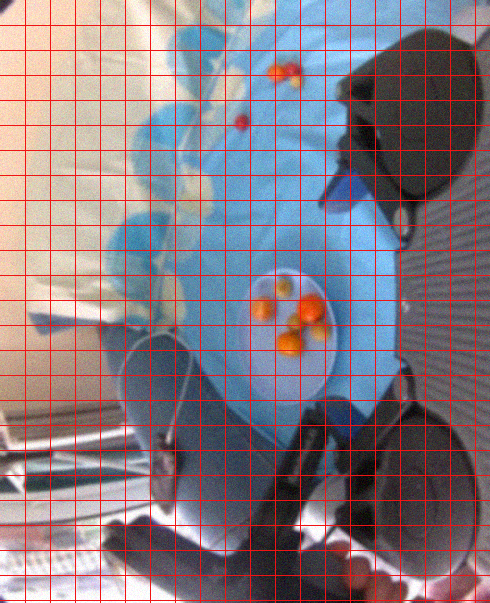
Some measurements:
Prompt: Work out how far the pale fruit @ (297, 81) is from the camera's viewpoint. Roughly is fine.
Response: 374 mm.

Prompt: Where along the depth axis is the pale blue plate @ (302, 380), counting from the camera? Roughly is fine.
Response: 391 mm.

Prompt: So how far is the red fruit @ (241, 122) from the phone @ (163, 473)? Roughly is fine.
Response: 671 mm.

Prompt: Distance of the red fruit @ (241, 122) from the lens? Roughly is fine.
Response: 478 mm.

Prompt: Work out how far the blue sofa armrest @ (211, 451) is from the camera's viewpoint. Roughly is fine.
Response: 402 mm.

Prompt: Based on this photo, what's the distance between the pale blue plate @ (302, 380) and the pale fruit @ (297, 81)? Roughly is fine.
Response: 497 mm.

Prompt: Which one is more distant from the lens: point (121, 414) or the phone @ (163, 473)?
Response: Point (121, 414).

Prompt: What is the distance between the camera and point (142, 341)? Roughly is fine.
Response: 664 mm.

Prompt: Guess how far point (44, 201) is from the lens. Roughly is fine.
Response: 525 mm.

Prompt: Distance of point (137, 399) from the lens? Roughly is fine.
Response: 541 mm.

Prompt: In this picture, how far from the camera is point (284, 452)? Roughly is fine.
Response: 416 mm.

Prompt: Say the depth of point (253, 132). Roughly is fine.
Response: 477 mm.

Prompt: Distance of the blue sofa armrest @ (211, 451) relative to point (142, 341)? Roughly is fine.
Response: 363 mm.

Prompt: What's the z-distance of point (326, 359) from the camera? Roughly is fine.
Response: 363 mm.

